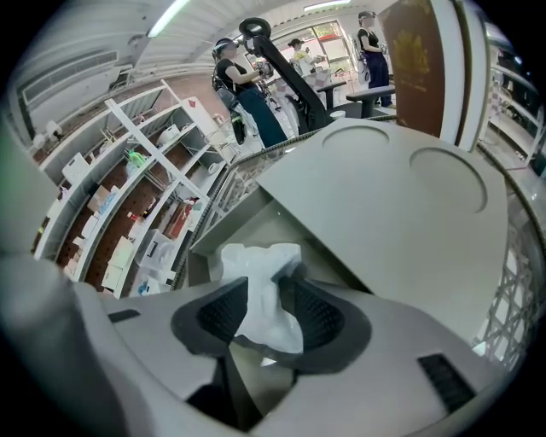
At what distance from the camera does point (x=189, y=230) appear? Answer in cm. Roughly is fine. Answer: 145 cm
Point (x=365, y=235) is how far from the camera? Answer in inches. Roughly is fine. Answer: 3 in
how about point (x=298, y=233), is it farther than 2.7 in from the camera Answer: yes
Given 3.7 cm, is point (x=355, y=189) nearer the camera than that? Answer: no
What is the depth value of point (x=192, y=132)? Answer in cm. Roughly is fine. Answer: 184 cm
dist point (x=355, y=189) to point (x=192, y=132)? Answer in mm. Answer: 2715 mm
